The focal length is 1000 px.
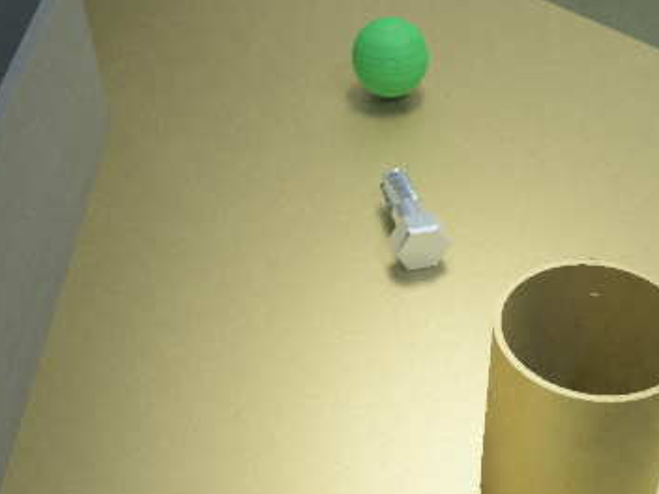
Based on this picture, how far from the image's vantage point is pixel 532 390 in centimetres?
38.1

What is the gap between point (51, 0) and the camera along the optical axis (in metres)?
0.619

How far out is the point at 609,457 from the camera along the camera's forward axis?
0.389m

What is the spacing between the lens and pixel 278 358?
0.547m

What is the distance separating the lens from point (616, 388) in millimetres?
466

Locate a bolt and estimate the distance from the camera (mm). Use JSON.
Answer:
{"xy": [414, 227], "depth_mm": 580}

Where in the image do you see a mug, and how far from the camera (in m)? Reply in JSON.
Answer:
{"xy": [573, 444], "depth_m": 0.386}
